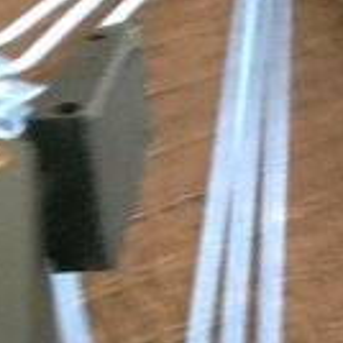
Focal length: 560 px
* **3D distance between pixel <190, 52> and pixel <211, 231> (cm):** 9.0
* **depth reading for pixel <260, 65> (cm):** 26.9
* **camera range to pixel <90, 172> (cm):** 8.4
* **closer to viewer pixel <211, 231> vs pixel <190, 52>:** pixel <211, 231>
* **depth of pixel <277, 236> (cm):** 23.4
